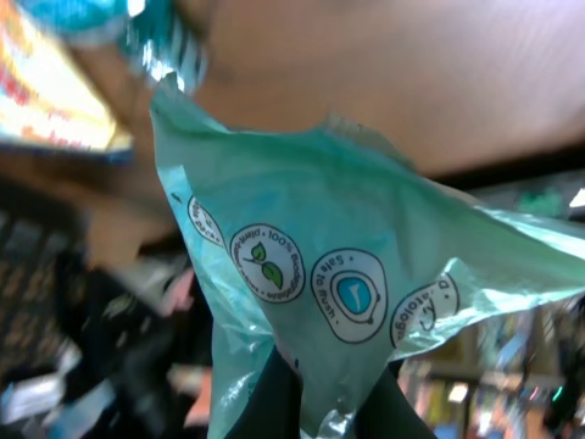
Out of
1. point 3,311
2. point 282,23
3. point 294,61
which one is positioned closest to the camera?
point 282,23

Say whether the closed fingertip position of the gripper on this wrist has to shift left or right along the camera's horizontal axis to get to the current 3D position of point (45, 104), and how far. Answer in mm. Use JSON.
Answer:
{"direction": "left", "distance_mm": 156}

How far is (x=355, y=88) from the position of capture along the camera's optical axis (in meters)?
0.223

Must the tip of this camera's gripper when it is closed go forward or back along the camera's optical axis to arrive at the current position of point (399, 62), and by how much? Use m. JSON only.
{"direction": "forward", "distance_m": 0.105}

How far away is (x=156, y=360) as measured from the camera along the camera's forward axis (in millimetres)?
382

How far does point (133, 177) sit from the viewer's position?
39.4 centimetres

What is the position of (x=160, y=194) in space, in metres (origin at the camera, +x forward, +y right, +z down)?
(0.420, -0.137, -0.026)

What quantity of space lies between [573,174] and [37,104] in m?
0.330

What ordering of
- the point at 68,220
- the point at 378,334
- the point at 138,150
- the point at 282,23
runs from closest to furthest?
the point at 378,334 < the point at 282,23 < the point at 138,150 < the point at 68,220

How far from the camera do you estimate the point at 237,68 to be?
0.229 metres

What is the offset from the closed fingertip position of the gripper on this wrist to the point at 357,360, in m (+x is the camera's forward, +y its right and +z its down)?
(-0.026, 0.006, -0.010)

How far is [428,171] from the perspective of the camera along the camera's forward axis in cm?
28.3

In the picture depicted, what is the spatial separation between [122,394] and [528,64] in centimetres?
40.9

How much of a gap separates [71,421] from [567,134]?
0.445m

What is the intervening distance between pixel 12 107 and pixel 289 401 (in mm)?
268

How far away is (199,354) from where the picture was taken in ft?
1.396

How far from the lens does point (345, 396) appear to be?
0.069m

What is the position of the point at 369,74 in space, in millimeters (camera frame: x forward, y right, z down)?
(211, 42, -78)

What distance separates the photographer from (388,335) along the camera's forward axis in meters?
0.069

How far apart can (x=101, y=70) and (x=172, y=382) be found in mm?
304

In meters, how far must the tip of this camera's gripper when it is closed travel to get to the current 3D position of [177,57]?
0.162

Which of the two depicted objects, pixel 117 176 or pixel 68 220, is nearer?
pixel 117 176

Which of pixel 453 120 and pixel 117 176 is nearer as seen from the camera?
pixel 453 120

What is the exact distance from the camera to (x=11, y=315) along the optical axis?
439 millimetres

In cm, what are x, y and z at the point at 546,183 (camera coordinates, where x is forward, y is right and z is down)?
(24.3, 16.3, -2.3)

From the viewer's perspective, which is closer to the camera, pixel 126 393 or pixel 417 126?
pixel 417 126

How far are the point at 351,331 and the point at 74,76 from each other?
0.826ft
